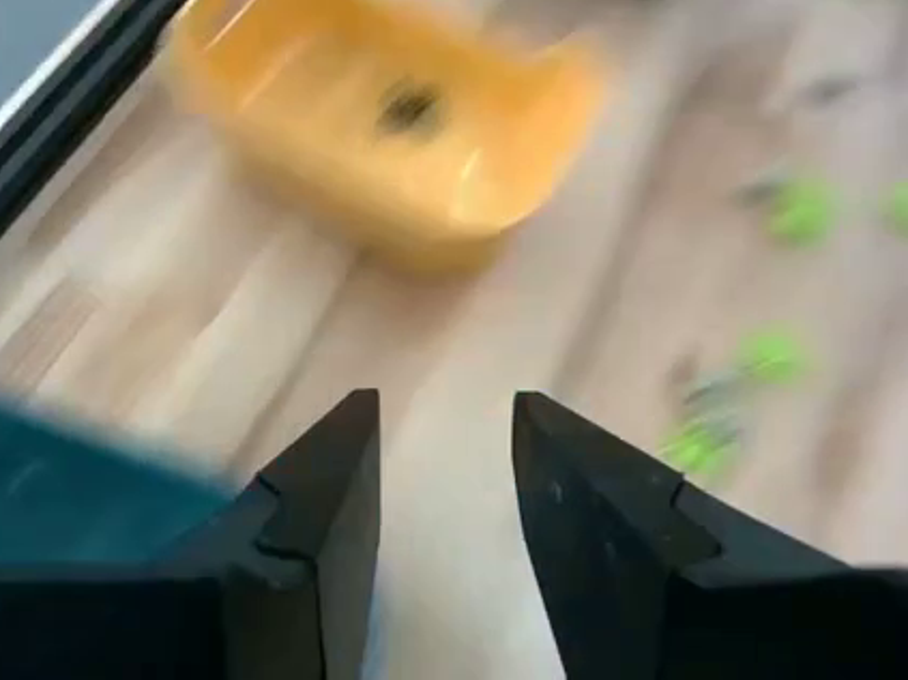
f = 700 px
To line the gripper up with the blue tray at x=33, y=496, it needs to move 14 cm left.
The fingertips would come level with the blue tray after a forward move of 11 cm.
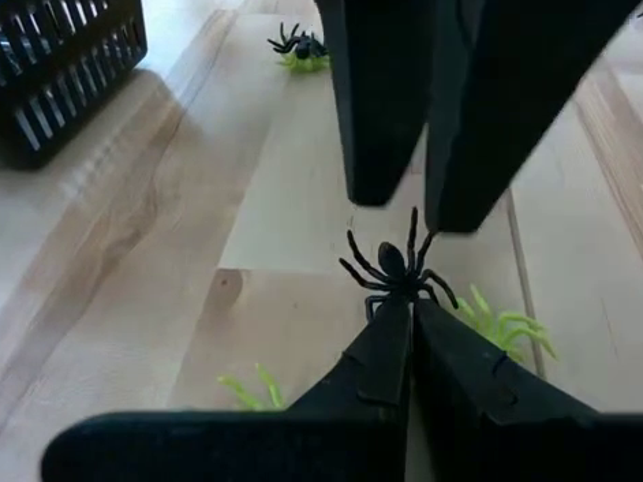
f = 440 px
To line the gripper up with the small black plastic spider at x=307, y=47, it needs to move 4 cm left.
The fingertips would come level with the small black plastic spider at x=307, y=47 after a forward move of 12 cm.
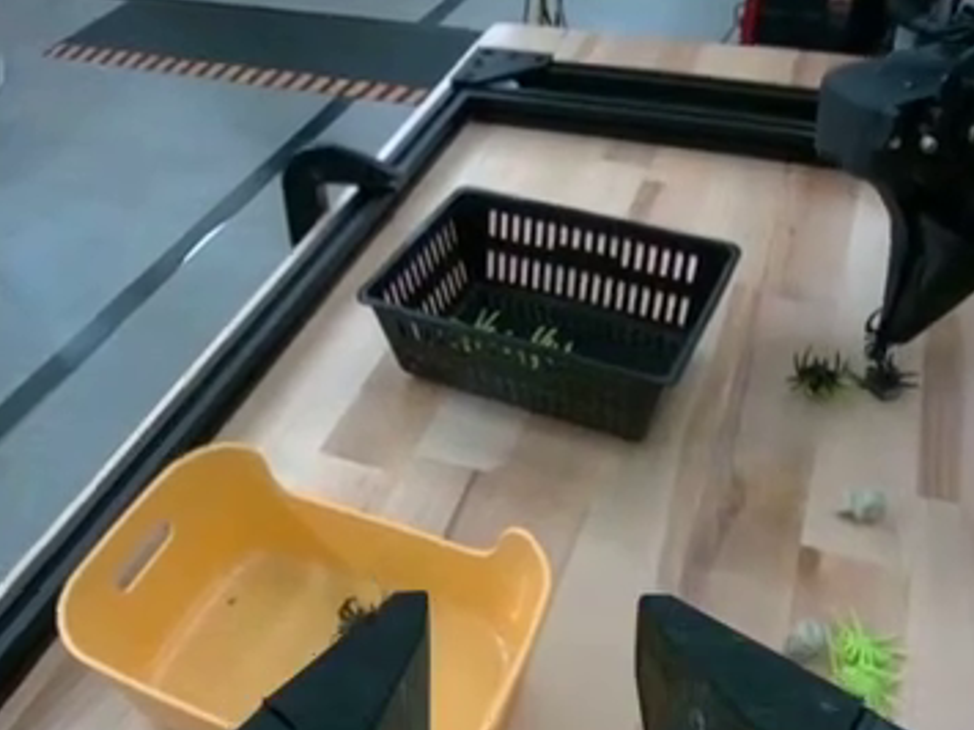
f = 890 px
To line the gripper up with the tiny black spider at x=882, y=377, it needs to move 20 cm right.
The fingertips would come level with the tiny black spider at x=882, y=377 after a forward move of 33 cm.
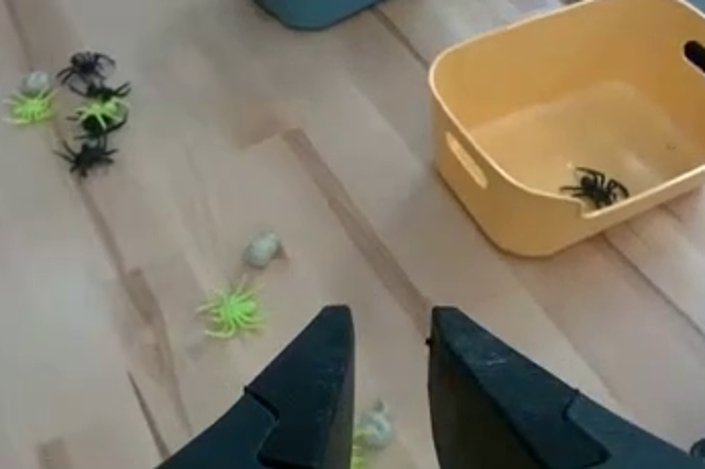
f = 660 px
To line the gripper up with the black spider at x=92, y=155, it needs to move 15 cm left.
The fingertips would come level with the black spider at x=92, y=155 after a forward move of 25 cm.
